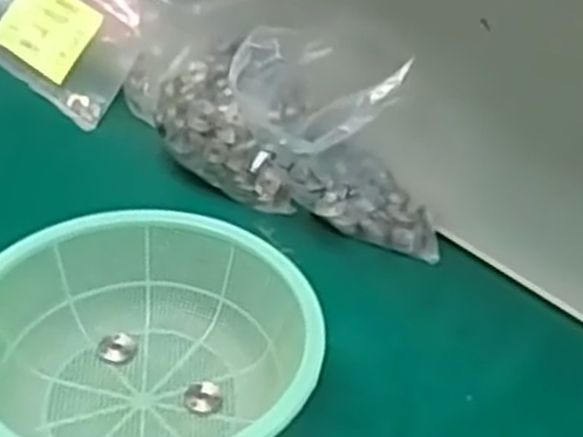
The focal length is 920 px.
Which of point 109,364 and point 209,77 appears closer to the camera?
point 109,364

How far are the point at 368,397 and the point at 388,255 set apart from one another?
12.8 centimetres

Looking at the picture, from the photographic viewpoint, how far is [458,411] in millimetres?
537

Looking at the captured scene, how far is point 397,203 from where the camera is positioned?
2.125 ft

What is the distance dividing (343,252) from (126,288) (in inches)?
5.99

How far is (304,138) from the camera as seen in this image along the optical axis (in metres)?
0.550

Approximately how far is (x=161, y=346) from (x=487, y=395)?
0.197 metres

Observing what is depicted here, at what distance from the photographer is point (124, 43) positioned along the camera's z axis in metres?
0.730

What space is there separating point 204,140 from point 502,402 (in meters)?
0.268

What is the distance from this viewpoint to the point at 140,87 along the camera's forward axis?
0.726 m

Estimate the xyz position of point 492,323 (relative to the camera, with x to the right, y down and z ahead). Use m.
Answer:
(0.131, 0.069, 0.597)

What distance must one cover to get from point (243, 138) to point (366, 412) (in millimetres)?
216

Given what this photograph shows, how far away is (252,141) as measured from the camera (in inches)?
25.38

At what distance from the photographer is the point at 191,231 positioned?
0.545m

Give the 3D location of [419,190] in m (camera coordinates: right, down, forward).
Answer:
(0.088, -0.019, 0.631)

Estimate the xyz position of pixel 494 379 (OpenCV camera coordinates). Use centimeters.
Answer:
(12.4, 9.8, 55.7)

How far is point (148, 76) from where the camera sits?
724mm

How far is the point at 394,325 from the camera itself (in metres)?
0.592

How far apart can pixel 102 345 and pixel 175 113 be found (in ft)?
0.590

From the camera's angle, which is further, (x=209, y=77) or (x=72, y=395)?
(x=209, y=77)

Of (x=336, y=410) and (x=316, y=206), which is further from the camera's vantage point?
(x=316, y=206)
